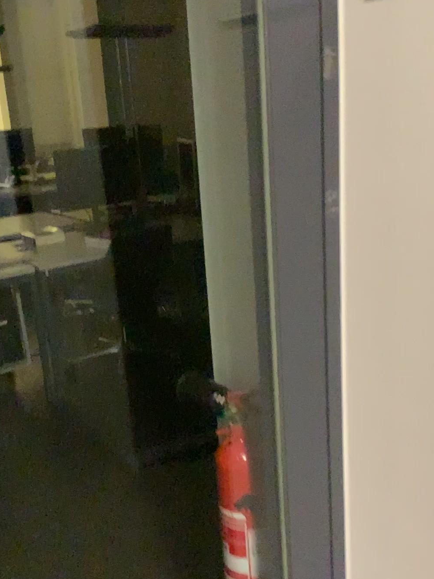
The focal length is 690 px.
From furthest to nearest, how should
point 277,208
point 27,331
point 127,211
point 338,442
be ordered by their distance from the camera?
point 127,211 > point 27,331 > point 338,442 > point 277,208

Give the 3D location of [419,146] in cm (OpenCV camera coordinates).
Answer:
(27, -19, 91)

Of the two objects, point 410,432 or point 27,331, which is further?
point 27,331

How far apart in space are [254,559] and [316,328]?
529mm

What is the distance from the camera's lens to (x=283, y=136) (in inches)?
38.6

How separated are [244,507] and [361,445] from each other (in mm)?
306

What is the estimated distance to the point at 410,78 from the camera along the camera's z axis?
0.90 meters

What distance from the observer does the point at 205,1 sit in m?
1.22

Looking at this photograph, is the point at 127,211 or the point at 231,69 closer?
the point at 231,69

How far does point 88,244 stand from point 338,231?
10.0 ft

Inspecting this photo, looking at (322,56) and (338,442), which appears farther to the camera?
(338,442)

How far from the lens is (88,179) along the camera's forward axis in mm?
4166

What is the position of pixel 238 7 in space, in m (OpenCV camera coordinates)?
(0.03, -0.41, 1.03)

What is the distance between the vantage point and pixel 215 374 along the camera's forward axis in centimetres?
144

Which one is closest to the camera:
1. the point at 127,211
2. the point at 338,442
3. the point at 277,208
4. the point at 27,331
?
the point at 277,208

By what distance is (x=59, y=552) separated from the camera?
93.1 inches

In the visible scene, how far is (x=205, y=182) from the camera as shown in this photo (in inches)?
55.6

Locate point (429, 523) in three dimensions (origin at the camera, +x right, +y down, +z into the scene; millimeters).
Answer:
(320, 352, 1030)

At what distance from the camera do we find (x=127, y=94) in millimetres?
4580

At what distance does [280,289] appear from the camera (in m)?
1.03

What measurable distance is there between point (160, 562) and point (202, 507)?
0.35m

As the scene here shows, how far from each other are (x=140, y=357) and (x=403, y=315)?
3197 mm

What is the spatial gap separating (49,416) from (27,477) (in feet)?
2.02
